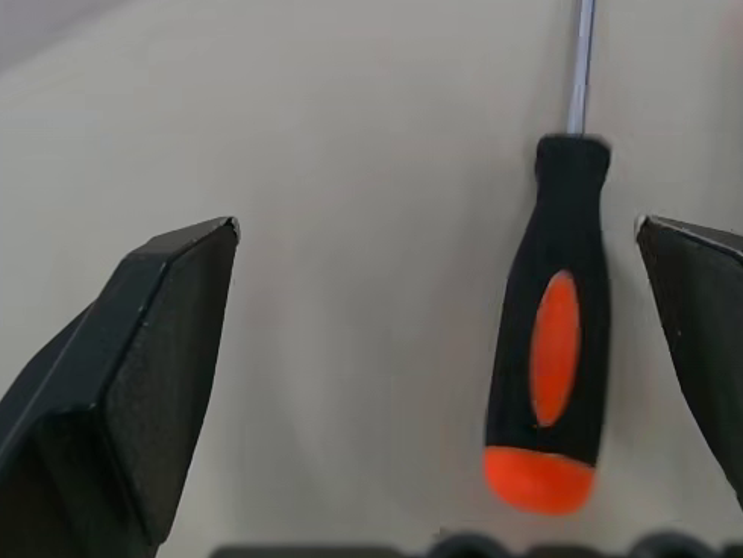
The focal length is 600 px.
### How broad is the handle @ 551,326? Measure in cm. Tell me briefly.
Edge to edge, the handle @ 551,326 spans 2.2 cm.

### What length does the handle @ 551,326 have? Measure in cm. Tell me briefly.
The longest visible dimension of the handle @ 551,326 is 8.3 cm.

